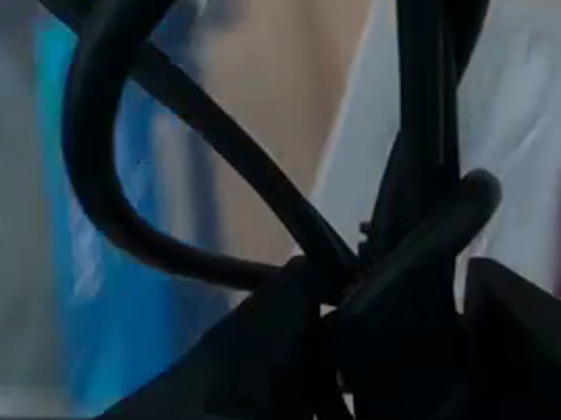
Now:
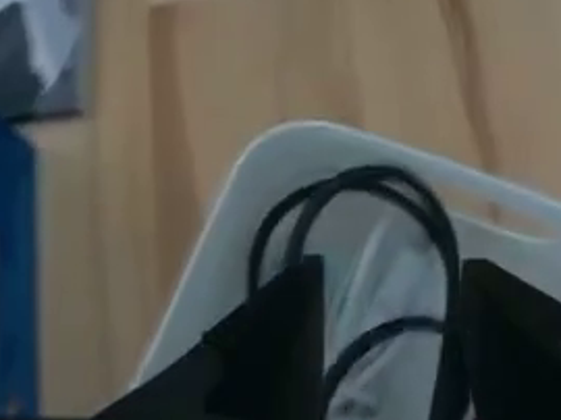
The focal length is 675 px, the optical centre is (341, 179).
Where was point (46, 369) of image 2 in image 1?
[234, 227]
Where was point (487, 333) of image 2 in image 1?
on the gripper
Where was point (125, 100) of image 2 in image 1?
[278, 0]
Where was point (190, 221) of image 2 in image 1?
[344, 98]
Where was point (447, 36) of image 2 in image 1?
out of view
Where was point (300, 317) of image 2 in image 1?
on the gripper
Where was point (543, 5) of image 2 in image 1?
out of view
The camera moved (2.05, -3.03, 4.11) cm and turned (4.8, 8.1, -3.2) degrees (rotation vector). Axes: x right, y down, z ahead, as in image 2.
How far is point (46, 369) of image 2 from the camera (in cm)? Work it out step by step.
Match in image 1: (234, 227)
Lens distortion: small
With the camera's turn undone = (234, 227) rotated by (-4.8, -8.1, 3.2) degrees = (127, 278)
Disparity in y = 278 − 369 = -91 px
Pixels from centre = 278 − 179 = 99 px
Depth = (focal length × move down − pixels from centre × move ahead) ÷ disparity = (675 × (-3.03) − 99 × 4.11) ÷ (-91) = (-2045.25 − 406.89) ÷ (-91) = -2452.14 ÷ (-91) = 26.9 cm
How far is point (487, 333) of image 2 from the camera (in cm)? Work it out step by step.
Match in image 1: it moves with the camera, so can't triangulate
Depth by eye ≈ 9.1 cm
